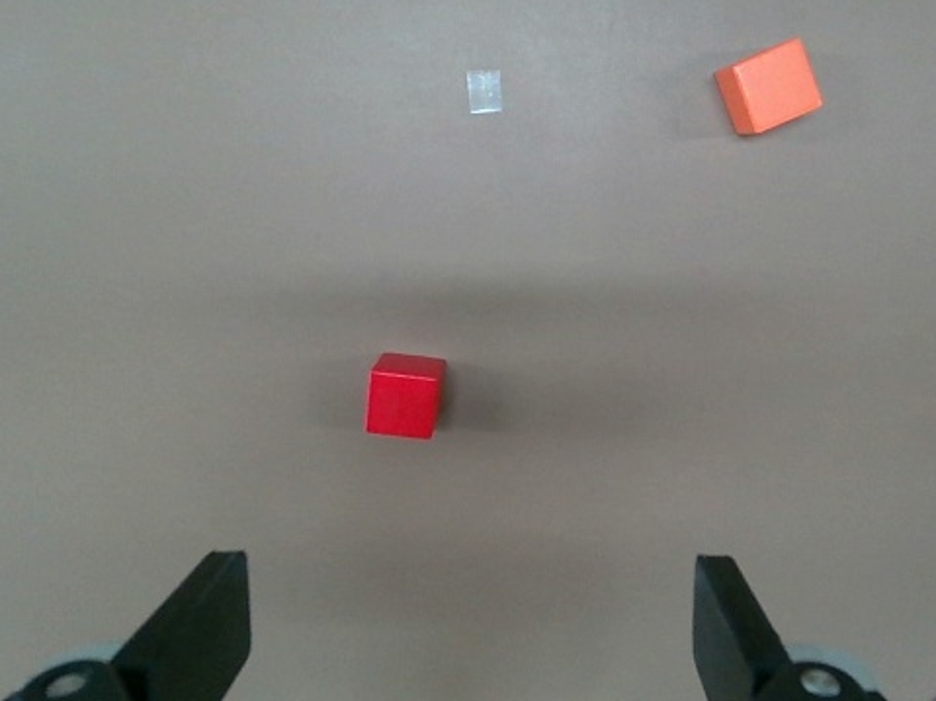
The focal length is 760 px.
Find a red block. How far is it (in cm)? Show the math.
Position in the image: (409, 397)
Edges: (400, 436), (409, 356)
Apparent size = √((409 - 400)² + (436 - 356)²) = 81 px
Actual size ≈ 5.9 cm
Distance from the camera = focal length · actual size / apparent size = 760 · 5.9 / 81 = 55.4 cm
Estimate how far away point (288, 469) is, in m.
0.608
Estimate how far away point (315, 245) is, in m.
0.574
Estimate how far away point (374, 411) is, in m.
0.551
